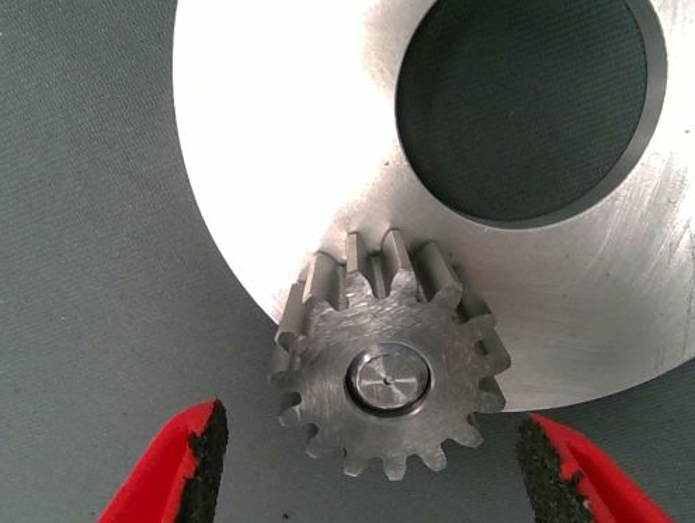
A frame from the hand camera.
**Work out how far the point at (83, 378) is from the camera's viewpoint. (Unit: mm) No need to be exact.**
131

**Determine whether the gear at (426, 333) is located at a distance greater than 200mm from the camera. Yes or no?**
no

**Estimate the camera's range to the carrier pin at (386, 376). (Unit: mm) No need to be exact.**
96

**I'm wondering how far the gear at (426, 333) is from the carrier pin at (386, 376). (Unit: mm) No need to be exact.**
10

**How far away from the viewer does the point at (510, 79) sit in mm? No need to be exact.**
111

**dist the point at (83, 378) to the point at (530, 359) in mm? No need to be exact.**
107

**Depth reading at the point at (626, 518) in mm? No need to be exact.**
71

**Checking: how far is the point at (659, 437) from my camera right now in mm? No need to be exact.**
135

